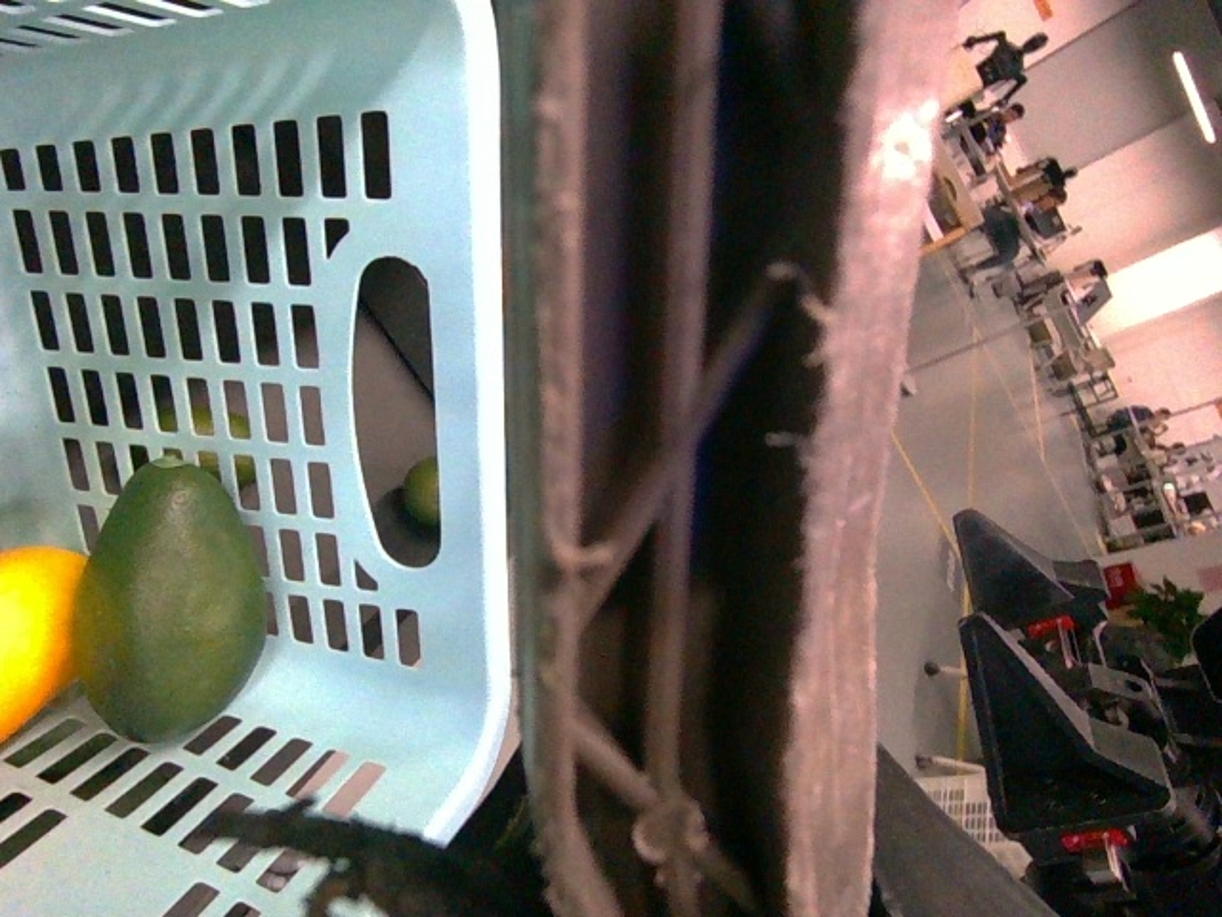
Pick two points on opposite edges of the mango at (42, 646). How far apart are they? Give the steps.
Actual size ≈ 5.6 cm
Edges: (42, 547), (42, 707)
Apparent size = 707 − 547 = 160 px
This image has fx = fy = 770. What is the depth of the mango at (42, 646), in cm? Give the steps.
Depth = focal length × actual size ÷ apparent size = 770 × 5.6 ÷ 160 = 26.9 cm
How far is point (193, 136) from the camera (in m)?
0.25
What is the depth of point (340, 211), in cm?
24.2
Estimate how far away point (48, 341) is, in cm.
29.1
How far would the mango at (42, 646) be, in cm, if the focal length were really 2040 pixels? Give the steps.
Depth = focal length × actual size ÷ apparent size = 2040 × 5.6 ÷ 160 = 71.4 cm
